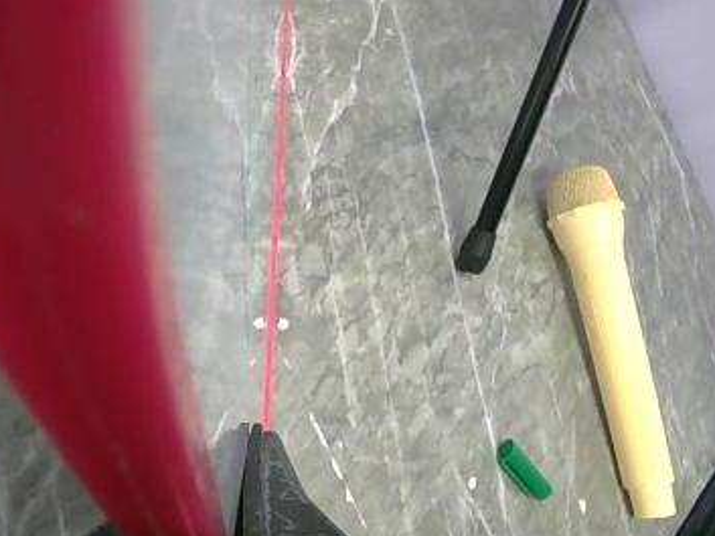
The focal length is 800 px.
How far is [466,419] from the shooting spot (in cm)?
43.8

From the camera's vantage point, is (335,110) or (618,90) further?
(618,90)

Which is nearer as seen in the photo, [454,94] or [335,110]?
[335,110]

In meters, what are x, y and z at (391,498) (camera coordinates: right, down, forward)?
(0.016, 0.111, 0.376)

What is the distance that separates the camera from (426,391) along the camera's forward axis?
42.0 cm

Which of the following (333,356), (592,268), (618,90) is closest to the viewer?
(333,356)

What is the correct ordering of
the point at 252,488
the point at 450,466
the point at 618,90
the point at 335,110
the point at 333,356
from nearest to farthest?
the point at 252,488 < the point at 333,356 < the point at 450,466 < the point at 335,110 < the point at 618,90

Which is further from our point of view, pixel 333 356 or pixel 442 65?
pixel 442 65

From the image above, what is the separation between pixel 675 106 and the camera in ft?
2.80

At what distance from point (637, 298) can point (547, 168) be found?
0.13 m

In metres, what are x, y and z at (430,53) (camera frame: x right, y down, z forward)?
(0.045, -0.137, 0.538)

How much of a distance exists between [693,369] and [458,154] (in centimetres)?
30.3

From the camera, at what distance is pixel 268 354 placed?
34.8cm

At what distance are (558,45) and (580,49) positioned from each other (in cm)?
28.4

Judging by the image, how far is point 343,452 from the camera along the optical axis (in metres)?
0.36

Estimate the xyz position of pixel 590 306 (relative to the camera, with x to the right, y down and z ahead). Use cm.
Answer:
(15.1, 2.7, 54.1)

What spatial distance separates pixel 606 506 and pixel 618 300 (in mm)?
133

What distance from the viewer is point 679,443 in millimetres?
611

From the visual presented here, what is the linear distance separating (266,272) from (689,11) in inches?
24.82

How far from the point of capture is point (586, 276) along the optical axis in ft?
1.78

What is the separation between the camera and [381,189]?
1.484 ft

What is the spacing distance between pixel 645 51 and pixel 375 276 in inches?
21.83

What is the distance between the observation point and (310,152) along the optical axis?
419 millimetres
